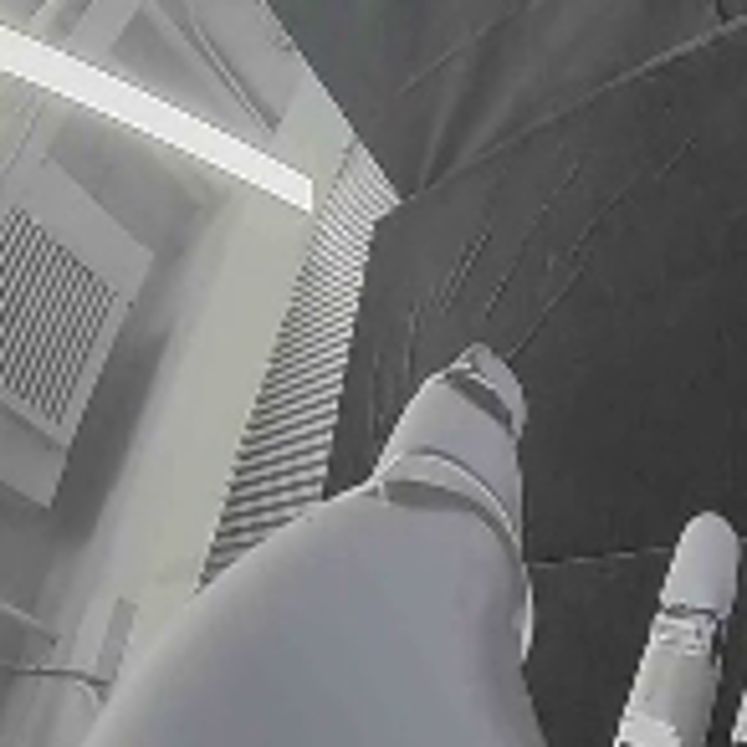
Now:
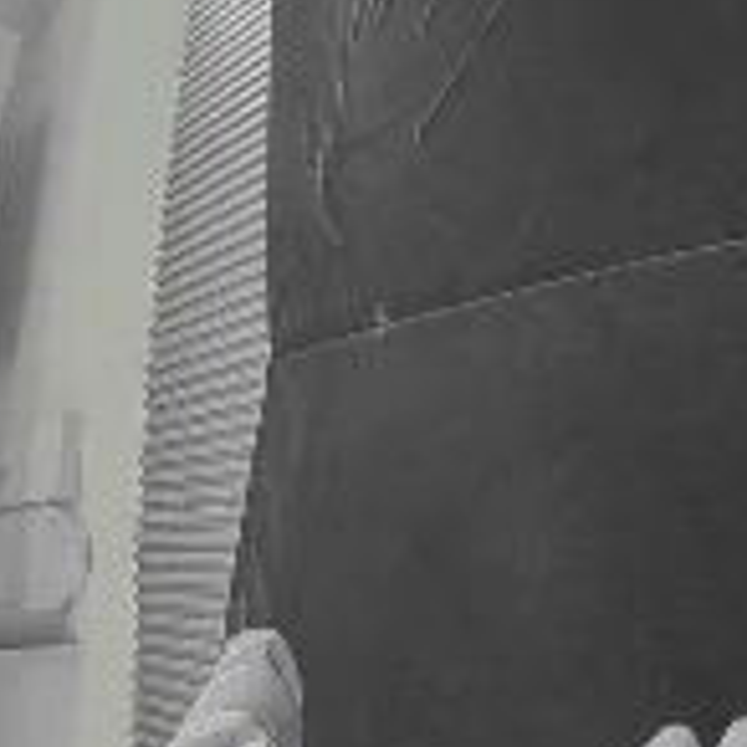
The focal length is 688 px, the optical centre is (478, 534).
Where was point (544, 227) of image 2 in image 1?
[569, 512]
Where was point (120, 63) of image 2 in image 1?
[233, 306]
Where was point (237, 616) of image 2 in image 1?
out of view
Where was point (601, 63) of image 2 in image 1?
[638, 363]
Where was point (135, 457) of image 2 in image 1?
[172, 662]
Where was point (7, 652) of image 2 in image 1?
out of view
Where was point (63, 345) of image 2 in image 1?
[133, 543]
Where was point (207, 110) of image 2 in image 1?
[295, 362]
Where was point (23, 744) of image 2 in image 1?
out of view
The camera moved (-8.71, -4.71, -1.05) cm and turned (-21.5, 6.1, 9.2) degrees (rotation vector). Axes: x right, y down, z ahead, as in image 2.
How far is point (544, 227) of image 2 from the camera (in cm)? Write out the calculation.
Same point in image 1: (569, 512)
Lens distortion: too large to triangulate
Depth by eye ≈ 82.2 cm
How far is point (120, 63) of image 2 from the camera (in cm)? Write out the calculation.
Same point in image 1: (233, 306)
Lens distortion: too large to triangulate
Depth by eye ≈ 157.6 cm
